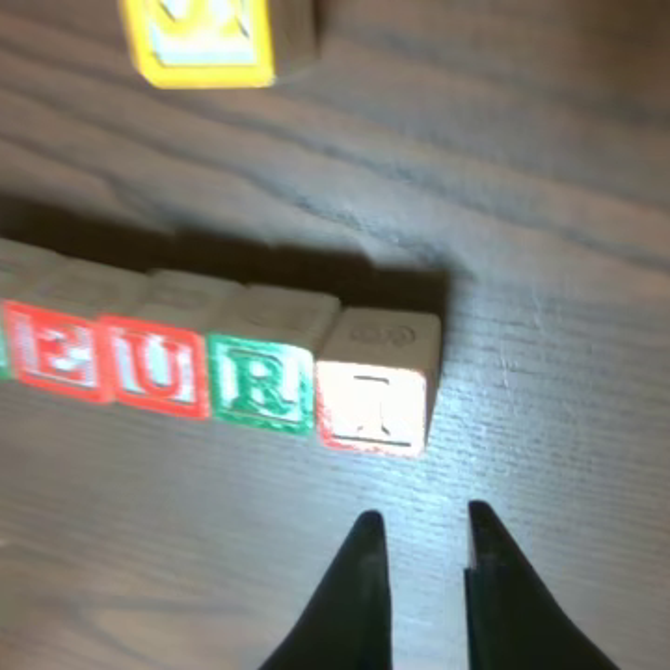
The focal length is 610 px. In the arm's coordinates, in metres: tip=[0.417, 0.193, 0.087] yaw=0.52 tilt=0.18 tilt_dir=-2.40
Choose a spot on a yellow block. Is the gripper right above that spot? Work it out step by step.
Yellow block: at (209, 43)
Spot straight below the gripper: (463, 309)
Offset right in the image ≈ -0.052 m
Offset up in the image ≈ 0.071 m
Image right, in the arm's axes = (cos(yaw), sin(yaw)) = (cos(0.52), sin(0.52)) = (0.868, 0.497)
Image up, in the arm's axes = (-sin(yaw), cos(yaw)) = (-0.497, 0.868)
Move = offset right × image right + offset up × image up = -0.052 × (0.868, 0.497) + 0.071 × (-0.497, 0.868) = (-0.080, 0.036) m
New position = tip + move = (0.417, 0.193) + (-0.080, 0.036) = (0.337, 0.229) m
Length of the move = √((-0.080)² + 0.036²) = 0.088 m
Lined up (within 0.02 m)? 0.088 ≥ 0.02, so no
